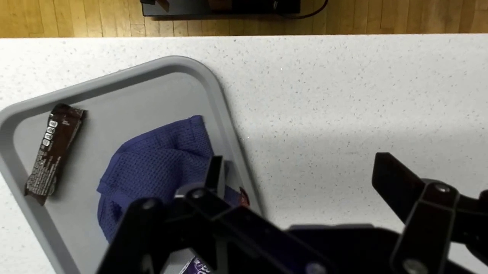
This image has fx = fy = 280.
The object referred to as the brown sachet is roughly 12.5 centimeters long.
